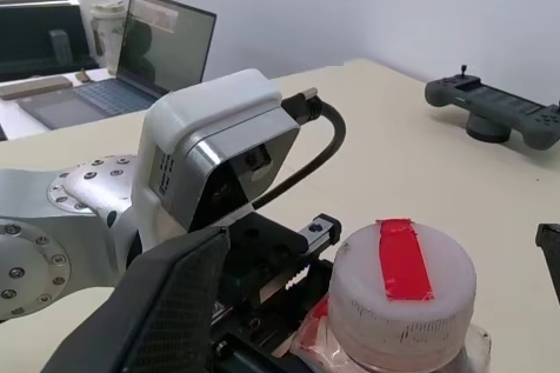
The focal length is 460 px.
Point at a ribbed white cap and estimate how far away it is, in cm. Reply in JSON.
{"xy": [402, 298], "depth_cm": 11.2}
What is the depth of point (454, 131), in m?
0.690
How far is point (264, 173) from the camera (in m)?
0.176
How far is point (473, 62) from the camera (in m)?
0.769
